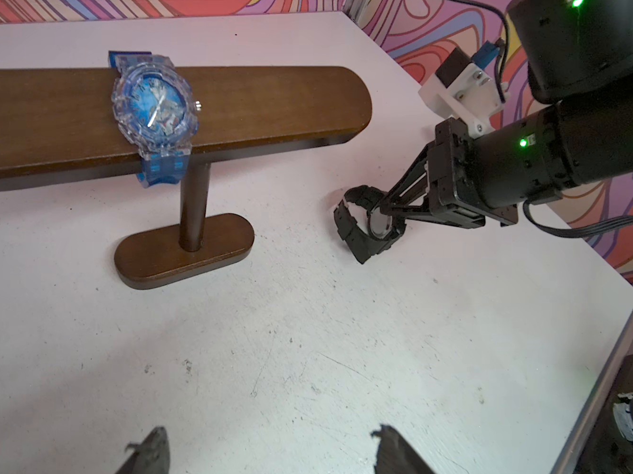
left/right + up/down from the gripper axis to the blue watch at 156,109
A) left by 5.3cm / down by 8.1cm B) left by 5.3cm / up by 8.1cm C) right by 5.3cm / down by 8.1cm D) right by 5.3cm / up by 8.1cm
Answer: B
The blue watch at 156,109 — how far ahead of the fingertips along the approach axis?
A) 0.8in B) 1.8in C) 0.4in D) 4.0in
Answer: D
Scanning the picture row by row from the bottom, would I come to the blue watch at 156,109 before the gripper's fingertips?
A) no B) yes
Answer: A
